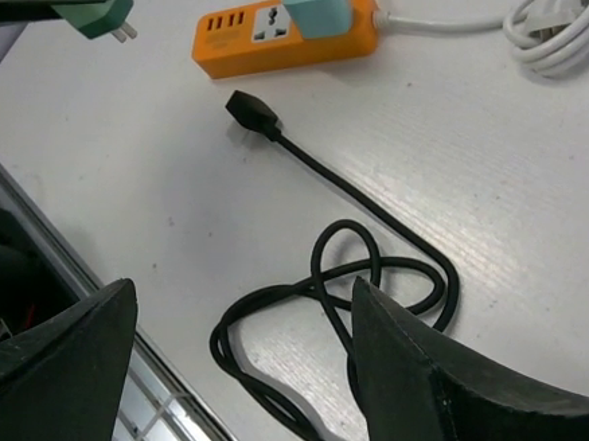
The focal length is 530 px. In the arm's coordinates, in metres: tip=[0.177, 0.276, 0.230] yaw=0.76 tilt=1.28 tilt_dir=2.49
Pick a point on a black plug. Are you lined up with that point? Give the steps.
Black plug: pixel (250, 110)
Spot straight below the gripper: (420, 368)
Error right in the image ≈ -0.102 m
Error up in the image ≈ 0.198 m
Image right, in the arm's axes = (cos(yaw), sin(yaw)) = (cos(0.76), sin(0.76)) = (0.725, 0.689)
Image up, in the arm's axes = (-sin(yaw), cos(yaw)) = (-0.689, 0.725)
Move = error right · image right + error up · image up = -0.102 · (0.725, 0.689) + 0.198 · (-0.689, 0.725) = (-0.210, 0.073) m
Goal = tip + move = (0.177, 0.276) + (-0.210, 0.073) = (-0.033, 0.349) m
Distance to move = √((-0.210)² + 0.073²) = 0.222 m
Lined up (within 0.02 m)? 0.222 ≥ 0.02, so no
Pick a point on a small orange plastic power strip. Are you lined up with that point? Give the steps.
Small orange plastic power strip: pixel (250, 39)
Spot straight below the gripper: (420, 368)
Error right in the image ≈ -0.102 m
Error up in the image ≈ 0.267 m
Image right, in the arm's axes = (cos(yaw), sin(yaw)) = (cos(0.76), sin(0.76)) = (0.725, 0.689)
Image up, in the arm's axes = (-sin(yaw), cos(yaw)) = (-0.689, 0.725)
Move = error right · image right + error up · image up = -0.102 · (0.725, 0.689) + 0.267 · (-0.689, 0.725) = (-0.258, 0.123) m
Goal = tip + move = (0.177, 0.276) + (-0.258, 0.123) = (-0.081, 0.399) m
Distance to move = √((-0.258)² + 0.123²) = 0.286 m
Lined up (within 0.02 m)? 0.286 ≥ 0.02, so no
